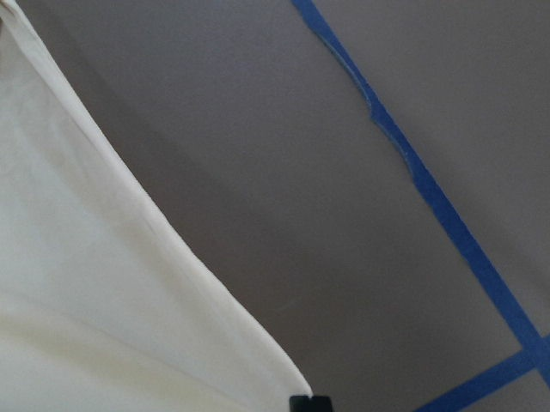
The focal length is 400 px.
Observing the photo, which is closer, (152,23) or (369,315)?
(369,315)

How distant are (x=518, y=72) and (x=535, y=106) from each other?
20 mm

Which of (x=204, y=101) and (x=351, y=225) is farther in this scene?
(x=204, y=101)

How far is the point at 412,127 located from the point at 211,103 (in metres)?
0.11

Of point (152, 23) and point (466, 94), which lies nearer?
point (466, 94)

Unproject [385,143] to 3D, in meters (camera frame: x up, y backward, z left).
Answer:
(0.033, -0.212, -0.058)

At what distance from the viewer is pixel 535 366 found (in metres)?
0.19

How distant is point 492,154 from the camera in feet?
0.67

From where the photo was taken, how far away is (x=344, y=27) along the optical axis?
223 millimetres

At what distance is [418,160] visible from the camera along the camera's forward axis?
208mm

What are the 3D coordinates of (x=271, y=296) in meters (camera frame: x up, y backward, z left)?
(-0.049, -0.212, 0.003)

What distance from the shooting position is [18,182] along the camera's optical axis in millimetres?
230

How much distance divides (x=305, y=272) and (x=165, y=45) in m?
0.16

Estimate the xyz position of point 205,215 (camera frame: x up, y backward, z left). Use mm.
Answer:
(-6, -222, 39)

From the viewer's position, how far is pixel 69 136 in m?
0.23

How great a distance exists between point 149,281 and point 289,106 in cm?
12.1

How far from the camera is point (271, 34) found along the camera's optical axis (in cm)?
22.9

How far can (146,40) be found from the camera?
24.1cm

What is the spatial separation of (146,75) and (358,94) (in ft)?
0.41

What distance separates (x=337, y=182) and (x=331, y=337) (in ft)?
0.27

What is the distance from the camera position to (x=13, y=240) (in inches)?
8.87
